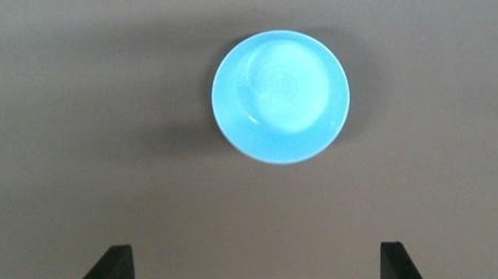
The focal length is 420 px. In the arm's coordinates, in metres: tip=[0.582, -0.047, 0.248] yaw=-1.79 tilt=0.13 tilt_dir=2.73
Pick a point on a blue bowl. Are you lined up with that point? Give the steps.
Blue bowl: pixel (280, 91)
Going straight down, the gripper lands at: (277, 97)
Gap right in the image: about 0.003 m
Gap up in the image: about 0.006 m
Image right, in the arm's axes = (cos(yaw), sin(yaw)) = (cos(-1.79), sin(-1.79)) = (-0.217, -0.976)
Image up, in the arm's axes = (-sin(yaw), cos(yaw)) = (0.976, -0.217)
Move = gap right * image right + gap up * image up = 0.003 * (-0.217, -0.976) + 0.006 * (0.976, -0.217) = (0.005, -0.004) m
Goal = tip + move = (0.582, -0.047) + (0.005, -0.004) = (0.587, -0.051) m
Length of the move = sqrt(0.005^2 + (-0.004)^2) = 0.006 m
Lined up (within 0.02 m)? 0.006 < 0.02, so yes
